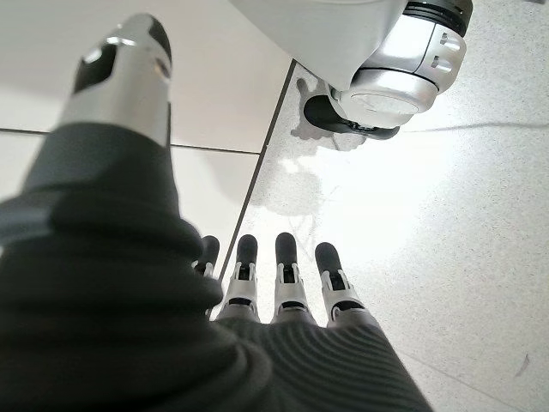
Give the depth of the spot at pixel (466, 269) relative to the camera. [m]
The camera is 0.539 m from the spot at pixel (466, 269).
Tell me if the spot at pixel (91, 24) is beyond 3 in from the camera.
yes
